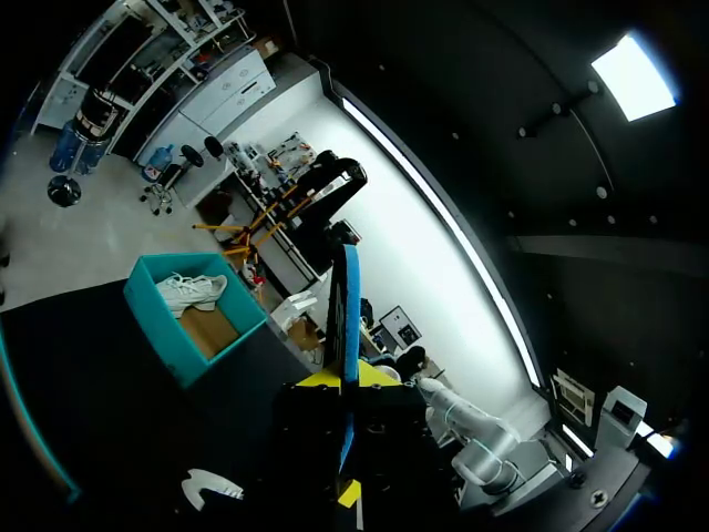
Question: I need to know which of the insole at <351, 321> and the point at <240, 178> is farther from the camera.
Answer: point at <240, 178>

Question: I need to know which of the point at <226, 197> and the point at <222, 163> is farther from the camera.
Answer: point at <226, 197>

Question: I need to know which of the point at <182, 188> and the point at <505, 274> is farther from the camera.
Answer: point at <505, 274>

Question: I need to know which of the point at <372, 425> and the point at <360, 265> is farther from the camera.
Answer: point at <360, 265>

Question: Any idea how far the insole at <351, 321> is from the point at <240, 178> (m)?
Answer: 3.14

Question: how far the point at <360, 265> from the point at <505, 274>
In m, please.
Answer: 2.11

